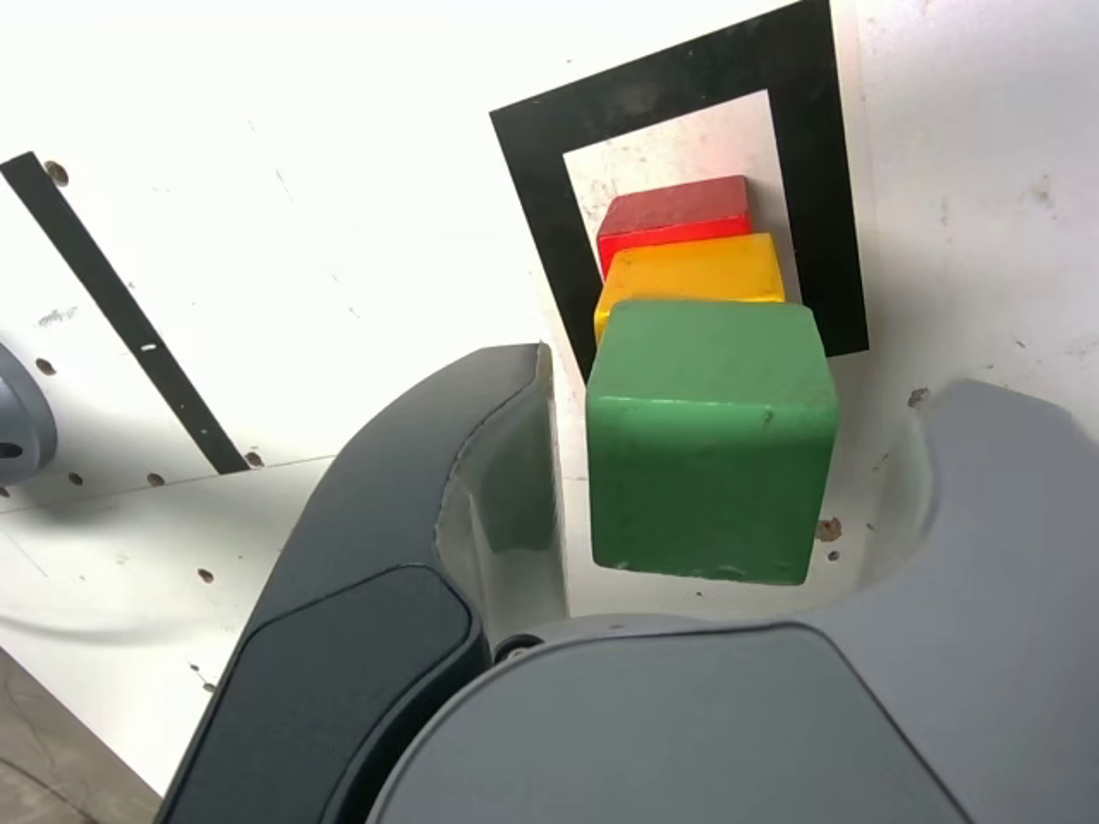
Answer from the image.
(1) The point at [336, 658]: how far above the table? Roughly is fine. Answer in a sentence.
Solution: Relative to the table, the height of the point at [336, 658] is 18 centimetres.
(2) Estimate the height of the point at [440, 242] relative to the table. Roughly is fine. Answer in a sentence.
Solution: Relative to the table, the height of the point at [440, 242] is 0 centimetres.
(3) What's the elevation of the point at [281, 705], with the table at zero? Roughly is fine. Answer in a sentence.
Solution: Relative to the table, the height of the point at [281, 705] is 18 centimetres.
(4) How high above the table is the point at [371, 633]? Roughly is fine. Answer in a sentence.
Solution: Measured up from the table, the point at [371, 633] is at 17 centimetres.
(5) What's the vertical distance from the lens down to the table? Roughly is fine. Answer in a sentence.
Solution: The camera is 21 centimetres above the table.
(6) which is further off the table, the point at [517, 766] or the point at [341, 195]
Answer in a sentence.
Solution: The one that's higher is the point at [517, 766].
